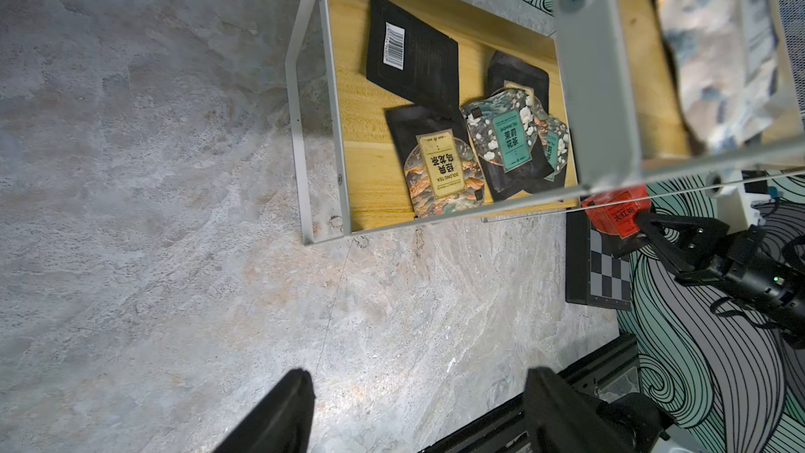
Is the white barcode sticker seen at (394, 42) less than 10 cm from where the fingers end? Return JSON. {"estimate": false}
